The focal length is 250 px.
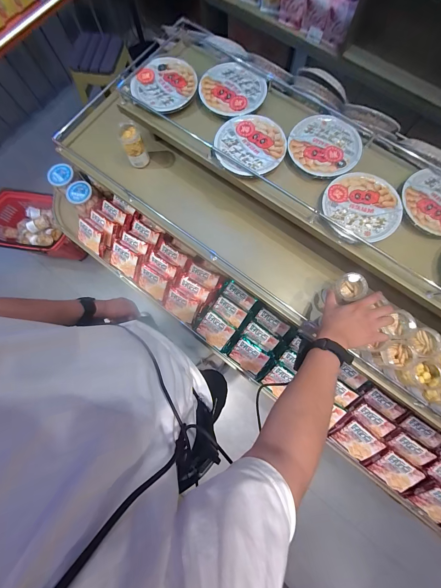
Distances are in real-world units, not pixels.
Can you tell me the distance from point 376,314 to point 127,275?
2.876ft

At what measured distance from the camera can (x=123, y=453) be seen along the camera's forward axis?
25.8 cm

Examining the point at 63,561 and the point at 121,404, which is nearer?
the point at 63,561

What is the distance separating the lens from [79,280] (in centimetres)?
174.1

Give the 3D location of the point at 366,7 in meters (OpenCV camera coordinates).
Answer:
(0.724, -1.422, 1.254)

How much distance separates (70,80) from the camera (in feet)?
6.08

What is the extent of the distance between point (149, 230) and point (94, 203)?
10.00 inches

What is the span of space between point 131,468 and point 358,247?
607 millimetres

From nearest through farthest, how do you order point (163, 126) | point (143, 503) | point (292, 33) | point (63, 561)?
1. point (63, 561)
2. point (143, 503)
3. point (163, 126)
4. point (292, 33)

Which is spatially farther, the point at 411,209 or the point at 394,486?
the point at 394,486

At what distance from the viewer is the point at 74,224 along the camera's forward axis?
1.07 meters

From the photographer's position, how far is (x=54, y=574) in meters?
0.14

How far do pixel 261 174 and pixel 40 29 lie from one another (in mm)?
2069

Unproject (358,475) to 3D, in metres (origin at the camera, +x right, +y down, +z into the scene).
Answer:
(0.990, 1.303, 1.815)

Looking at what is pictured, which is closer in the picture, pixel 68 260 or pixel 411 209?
pixel 411 209

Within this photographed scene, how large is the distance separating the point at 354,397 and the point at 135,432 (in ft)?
2.60

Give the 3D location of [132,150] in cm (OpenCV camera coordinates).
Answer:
(-25.9, -42.5, 74.8)

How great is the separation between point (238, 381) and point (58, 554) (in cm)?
145.8

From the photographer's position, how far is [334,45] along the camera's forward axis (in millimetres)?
1465

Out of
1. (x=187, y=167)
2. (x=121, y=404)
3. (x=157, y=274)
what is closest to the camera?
(x=121, y=404)

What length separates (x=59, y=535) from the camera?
0.16m

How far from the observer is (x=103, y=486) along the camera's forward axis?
0.21 meters

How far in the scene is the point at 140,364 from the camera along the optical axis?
0.39 meters
